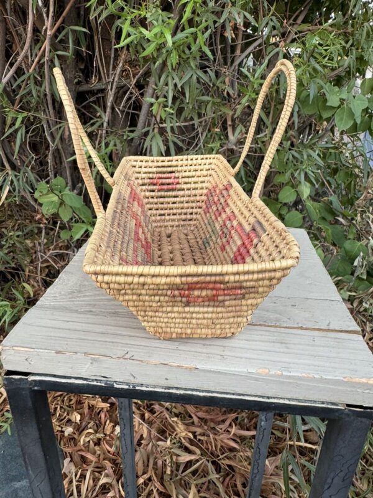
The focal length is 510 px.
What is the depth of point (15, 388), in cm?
52.5
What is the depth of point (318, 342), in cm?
53.1
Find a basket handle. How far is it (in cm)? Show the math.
Location: (78, 144)
Edges: (55, 67), (104, 211)
Span in the image = sqrt((104 - 55)^2 + (211 - 67)^2) = 152 px
Actual span: about 16.4 cm
Depth = focal length * actual span / span in the image = 510 * 16.4 / 152 = 55.0 cm
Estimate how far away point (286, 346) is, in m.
0.53
